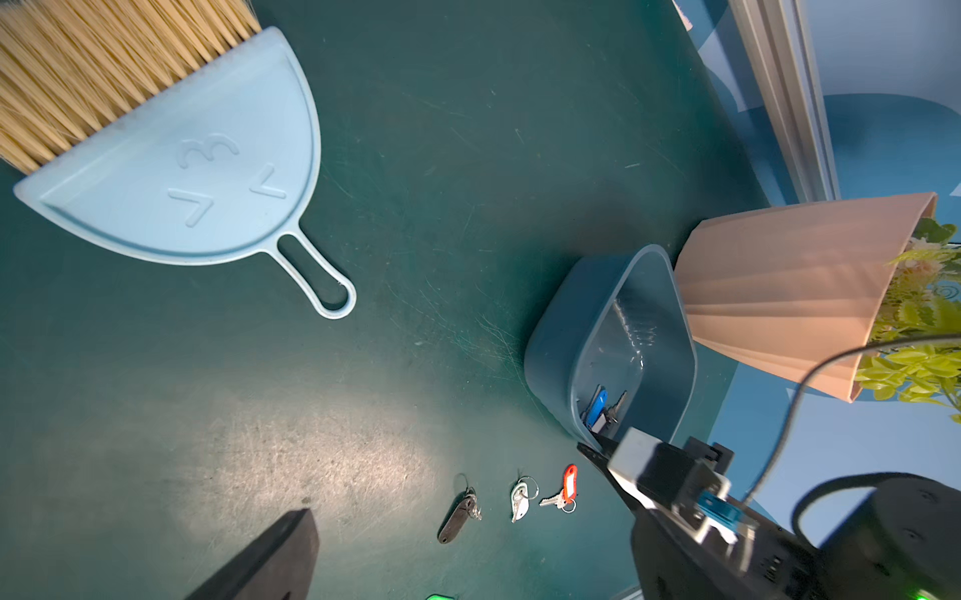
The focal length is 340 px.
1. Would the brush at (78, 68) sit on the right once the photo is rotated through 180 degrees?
Yes.
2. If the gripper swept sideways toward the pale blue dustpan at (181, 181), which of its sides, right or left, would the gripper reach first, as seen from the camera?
Right.
